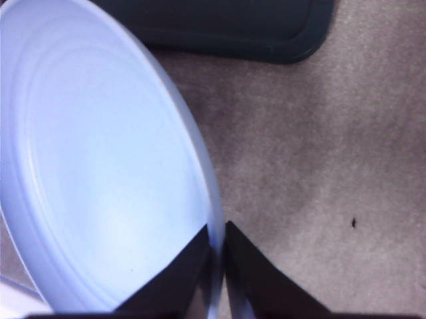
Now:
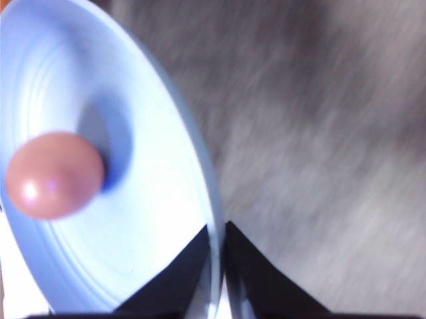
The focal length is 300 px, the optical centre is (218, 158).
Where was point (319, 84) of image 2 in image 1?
[210, 143]
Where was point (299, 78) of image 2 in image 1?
hidden
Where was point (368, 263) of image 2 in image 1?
hidden
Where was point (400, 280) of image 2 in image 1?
hidden
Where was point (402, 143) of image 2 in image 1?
[265, 184]
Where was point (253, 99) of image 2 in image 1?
hidden
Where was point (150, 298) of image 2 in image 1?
on the gripper
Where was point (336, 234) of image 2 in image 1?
hidden
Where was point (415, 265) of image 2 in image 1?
hidden
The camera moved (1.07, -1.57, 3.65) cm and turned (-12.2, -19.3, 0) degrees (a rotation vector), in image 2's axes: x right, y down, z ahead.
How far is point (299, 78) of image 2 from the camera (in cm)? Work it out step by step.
Match in image 1: hidden, so can't triangulate
Estimated depth ~ 15.7 cm
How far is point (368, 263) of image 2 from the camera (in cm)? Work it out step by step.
Match in image 1: hidden, so can't triangulate
Estimated depth ~ 15.5 cm
